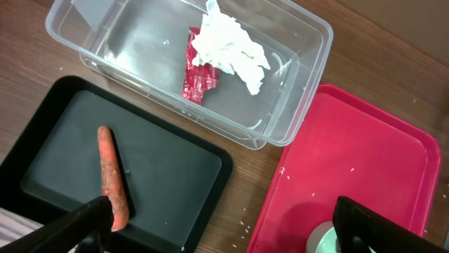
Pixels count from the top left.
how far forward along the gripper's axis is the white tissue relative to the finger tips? Around 29.3 cm
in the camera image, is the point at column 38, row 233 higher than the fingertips No
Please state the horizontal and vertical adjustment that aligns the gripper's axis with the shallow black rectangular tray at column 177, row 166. Left by 7.5 cm, then down by 13.8 cm
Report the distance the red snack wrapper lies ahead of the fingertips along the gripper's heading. Around 28.0 cm
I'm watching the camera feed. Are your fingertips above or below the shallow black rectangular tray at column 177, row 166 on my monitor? Below
